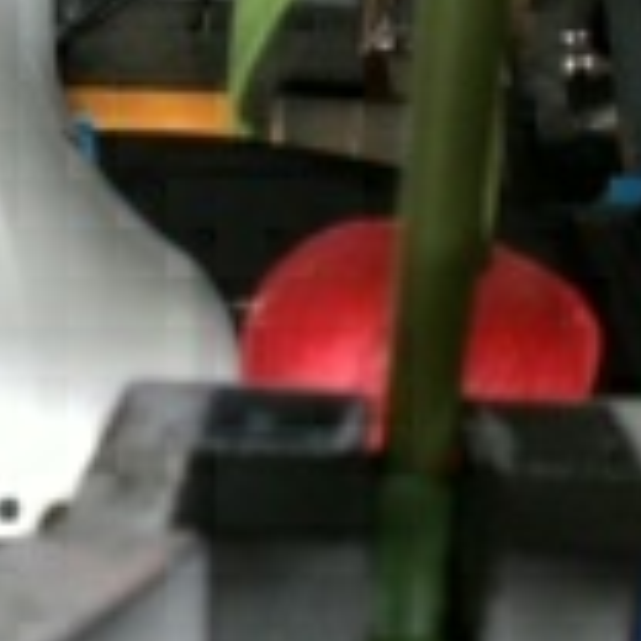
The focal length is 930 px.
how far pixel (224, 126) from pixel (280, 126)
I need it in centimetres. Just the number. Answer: 16.6
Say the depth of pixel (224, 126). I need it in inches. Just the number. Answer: 89.0
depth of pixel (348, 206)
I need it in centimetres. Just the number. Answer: 108.6
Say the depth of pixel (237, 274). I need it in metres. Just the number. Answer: 1.048
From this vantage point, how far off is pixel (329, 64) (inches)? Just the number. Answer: 80.9
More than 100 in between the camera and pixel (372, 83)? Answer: nope
